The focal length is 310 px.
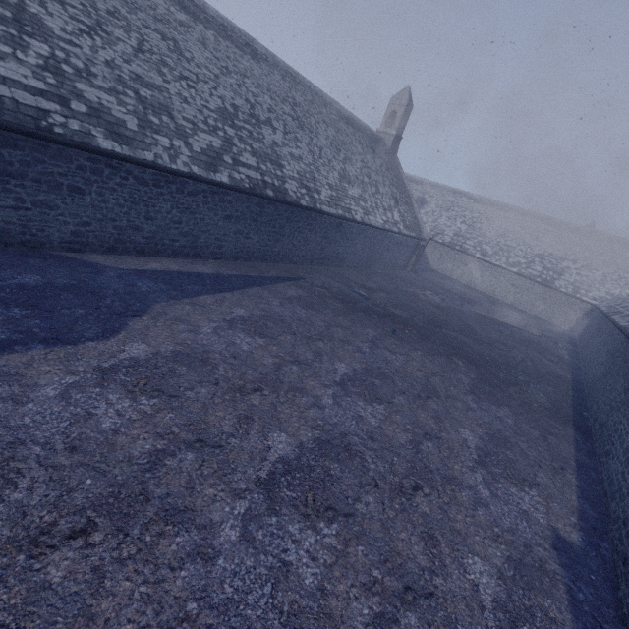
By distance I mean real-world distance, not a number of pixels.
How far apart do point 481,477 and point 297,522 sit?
4.08 metres

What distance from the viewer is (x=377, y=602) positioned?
360cm

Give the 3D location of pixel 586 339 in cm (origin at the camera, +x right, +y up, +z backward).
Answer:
(1827, -168, -2114)

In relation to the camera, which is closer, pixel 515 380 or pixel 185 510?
pixel 185 510

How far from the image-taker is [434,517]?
4938mm

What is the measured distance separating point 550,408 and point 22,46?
1776 cm

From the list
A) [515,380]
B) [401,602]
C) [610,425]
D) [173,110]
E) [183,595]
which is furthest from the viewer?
[515,380]

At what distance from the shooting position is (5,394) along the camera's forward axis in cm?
432

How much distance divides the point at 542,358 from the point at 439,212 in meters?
25.0

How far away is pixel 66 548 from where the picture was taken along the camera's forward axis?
3.09 metres

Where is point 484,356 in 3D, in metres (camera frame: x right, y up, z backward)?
(7.05, -1.74, -13.09)

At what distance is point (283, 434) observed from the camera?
5402 mm

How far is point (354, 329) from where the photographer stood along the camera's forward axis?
10.8 m

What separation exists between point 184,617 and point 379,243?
20.7 meters

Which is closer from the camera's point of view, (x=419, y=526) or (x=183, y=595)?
(x=183, y=595)

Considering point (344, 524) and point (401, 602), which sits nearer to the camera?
point (401, 602)

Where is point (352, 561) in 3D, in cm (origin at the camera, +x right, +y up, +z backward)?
(47, -307, -391)

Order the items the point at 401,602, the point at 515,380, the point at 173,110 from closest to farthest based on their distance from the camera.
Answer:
the point at 401,602, the point at 173,110, the point at 515,380

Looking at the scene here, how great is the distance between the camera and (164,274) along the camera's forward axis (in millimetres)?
9555

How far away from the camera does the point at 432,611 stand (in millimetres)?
3715

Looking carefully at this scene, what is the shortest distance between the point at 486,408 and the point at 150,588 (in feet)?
28.7

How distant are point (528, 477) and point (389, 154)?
25558 mm

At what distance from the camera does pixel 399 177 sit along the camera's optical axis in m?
26.1
